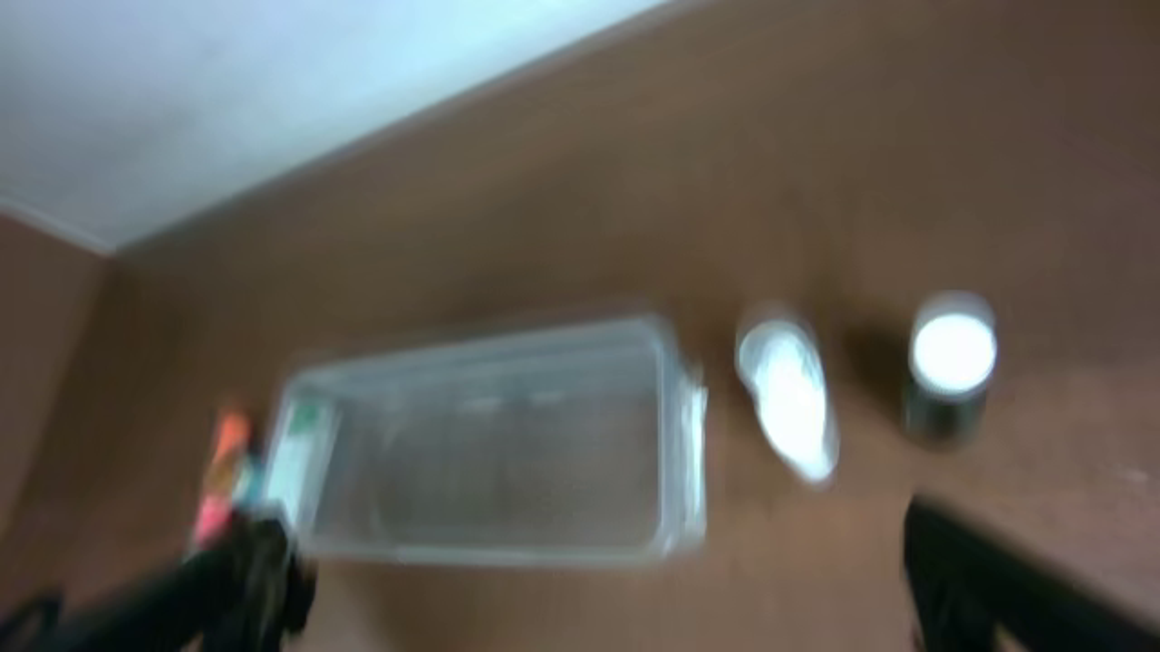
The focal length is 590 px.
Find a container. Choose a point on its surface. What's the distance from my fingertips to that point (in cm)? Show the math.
Where the fingertips would meet: pixel (573, 539), depth: about 9.5 cm
Container: pixel (490, 451), depth: about 46.7 cm
Ahead = object depth - fingertip depth = 46.7 - 9.5 = 37.2 cm
Right of the fingertips: about -6.7 cm
Down from the fingertips: about 6.7 cm
Distance = sqrt(ahead^2 + right^2 + down^2) = sqrt(37.2^2 + (-6.7)^2 + 6.7^2) = 38.4 cm
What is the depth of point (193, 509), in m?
0.610
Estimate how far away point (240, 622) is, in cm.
8.0
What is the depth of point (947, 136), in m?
0.389
